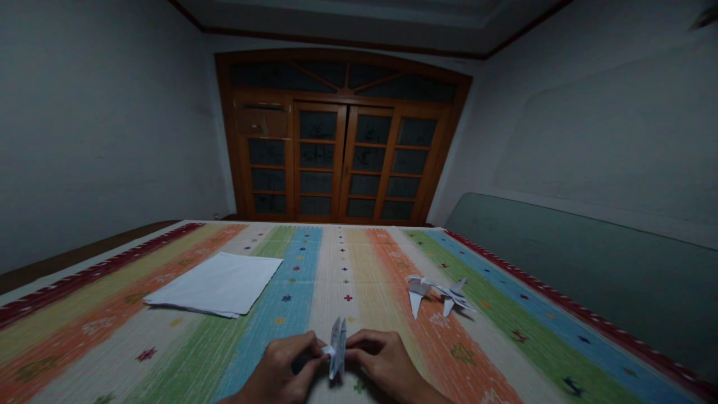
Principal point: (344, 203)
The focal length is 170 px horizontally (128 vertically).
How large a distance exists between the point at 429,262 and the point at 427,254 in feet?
0.217

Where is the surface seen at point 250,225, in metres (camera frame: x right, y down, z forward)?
(-0.458, 0.144, 0.855)

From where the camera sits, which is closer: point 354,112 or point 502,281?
point 502,281

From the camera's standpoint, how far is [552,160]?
125.9 cm

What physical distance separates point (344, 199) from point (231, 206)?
1.598m

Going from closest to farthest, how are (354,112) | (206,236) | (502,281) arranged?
(502,281)
(206,236)
(354,112)

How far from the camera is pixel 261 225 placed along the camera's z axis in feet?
2.772

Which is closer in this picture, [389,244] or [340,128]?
[389,244]

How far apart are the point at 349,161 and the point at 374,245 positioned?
1700 mm

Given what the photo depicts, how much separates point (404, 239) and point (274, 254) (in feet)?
1.801

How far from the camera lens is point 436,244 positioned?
0.767m

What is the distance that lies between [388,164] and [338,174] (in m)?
0.644

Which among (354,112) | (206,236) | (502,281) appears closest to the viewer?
(502,281)

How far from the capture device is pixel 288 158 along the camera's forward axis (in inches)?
83.23

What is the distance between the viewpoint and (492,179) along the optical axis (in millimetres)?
1621

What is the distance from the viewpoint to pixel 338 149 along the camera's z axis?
6.802ft

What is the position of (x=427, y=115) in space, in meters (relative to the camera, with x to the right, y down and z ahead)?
(0.943, -1.299, 1.959)

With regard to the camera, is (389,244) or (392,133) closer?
(389,244)

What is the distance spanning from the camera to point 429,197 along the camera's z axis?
7.899 ft

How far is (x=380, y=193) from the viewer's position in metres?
2.267

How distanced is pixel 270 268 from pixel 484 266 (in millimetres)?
737

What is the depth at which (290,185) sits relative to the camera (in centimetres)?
231.7

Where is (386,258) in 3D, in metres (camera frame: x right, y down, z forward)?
(0.154, 0.264, 0.629)
